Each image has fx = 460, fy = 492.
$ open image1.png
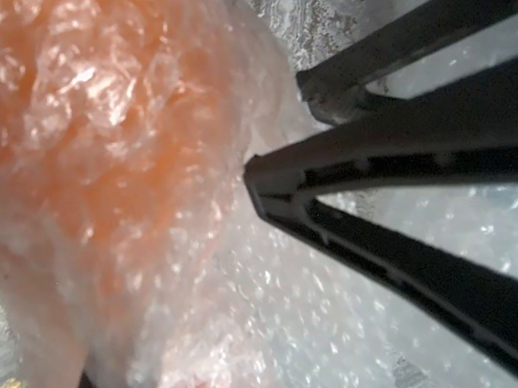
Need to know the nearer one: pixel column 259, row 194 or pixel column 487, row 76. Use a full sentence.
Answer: Of pixel column 259, row 194 and pixel column 487, row 76, the shallower in depth is pixel column 487, row 76.
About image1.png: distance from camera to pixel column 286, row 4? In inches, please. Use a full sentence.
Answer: Pixel column 286, row 4 is at a depth of 7.1 inches.
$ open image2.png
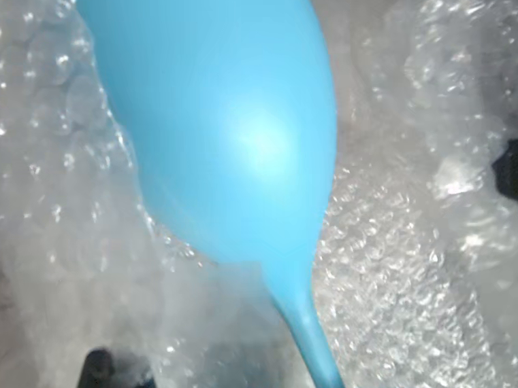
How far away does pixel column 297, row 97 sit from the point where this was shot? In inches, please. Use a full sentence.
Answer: Along the camera's viewing axis, pixel column 297, row 97 is 4.7 inches out.
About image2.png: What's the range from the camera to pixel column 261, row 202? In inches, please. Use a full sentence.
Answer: Relative to the camera, pixel column 261, row 202 sits at a depth of 4.7 inches.
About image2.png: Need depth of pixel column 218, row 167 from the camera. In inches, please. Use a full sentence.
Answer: The depth of pixel column 218, row 167 is 4.5 inches.
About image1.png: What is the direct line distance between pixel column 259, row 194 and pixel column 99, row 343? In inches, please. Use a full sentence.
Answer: The segment joining pixel column 259, row 194 and pixel column 99, row 343 has a length of 1.9 inches.
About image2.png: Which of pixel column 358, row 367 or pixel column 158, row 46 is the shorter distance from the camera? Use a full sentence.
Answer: Looking at pixel column 358, row 367 and pixel column 158, row 46, what sits nearer the lens is pixel column 158, row 46.
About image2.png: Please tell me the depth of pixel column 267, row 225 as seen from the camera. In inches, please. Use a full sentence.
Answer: From the lens, pixel column 267, row 225 is about 4.8 inches away.
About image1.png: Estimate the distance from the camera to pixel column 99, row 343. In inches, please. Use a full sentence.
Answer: From where the picture was taken, pixel column 99, row 343 is about 3.5 inches away.
